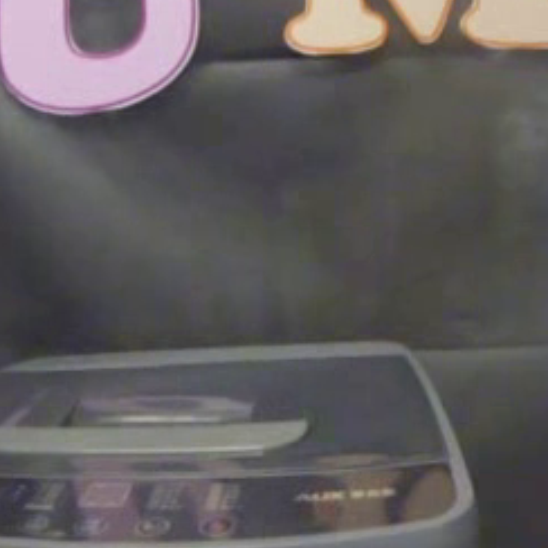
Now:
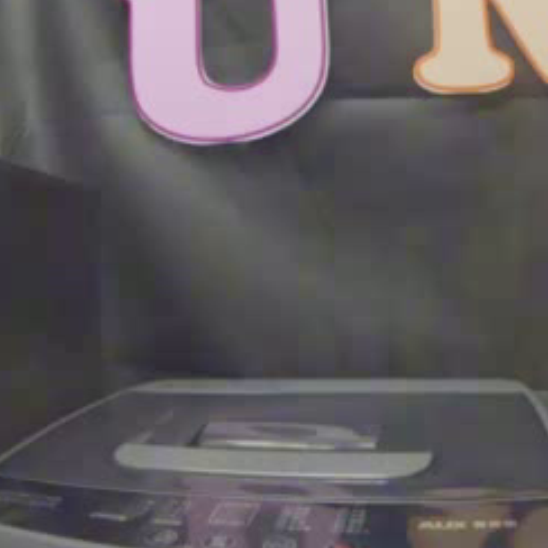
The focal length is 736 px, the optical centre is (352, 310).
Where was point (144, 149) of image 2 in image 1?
[12, 122]
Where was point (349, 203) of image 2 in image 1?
[218, 169]
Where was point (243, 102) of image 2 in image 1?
[111, 69]
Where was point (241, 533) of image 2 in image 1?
[116, 514]
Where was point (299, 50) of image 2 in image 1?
[169, 15]
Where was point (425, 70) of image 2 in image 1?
[296, 32]
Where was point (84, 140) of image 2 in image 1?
out of view
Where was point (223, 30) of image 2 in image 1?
out of view
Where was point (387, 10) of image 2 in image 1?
out of view
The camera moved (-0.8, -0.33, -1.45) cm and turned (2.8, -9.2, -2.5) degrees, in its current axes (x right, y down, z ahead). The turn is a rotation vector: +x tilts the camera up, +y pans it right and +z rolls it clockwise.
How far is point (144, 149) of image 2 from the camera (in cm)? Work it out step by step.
Same point in image 1: (12, 122)
Lens distortion: too large to triangulate
Depth: about 86.1 cm
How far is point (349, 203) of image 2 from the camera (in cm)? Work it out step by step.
Same point in image 1: (218, 169)
Lens distortion: too large to triangulate
Depth: about 81.9 cm
